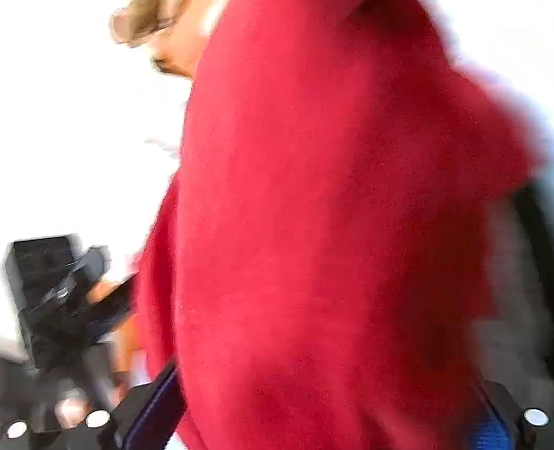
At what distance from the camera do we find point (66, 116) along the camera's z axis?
1.169 m

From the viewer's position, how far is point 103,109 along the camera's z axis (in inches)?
45.46

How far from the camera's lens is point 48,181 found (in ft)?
4.203

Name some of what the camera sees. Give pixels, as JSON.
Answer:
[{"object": "dark garment", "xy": [536, 247]}]

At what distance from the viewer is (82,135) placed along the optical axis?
1.185 metres

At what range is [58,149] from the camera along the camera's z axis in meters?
1.229

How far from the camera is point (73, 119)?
1.168m

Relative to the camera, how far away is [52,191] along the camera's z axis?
4.251ft

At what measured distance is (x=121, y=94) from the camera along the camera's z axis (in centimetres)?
113.9
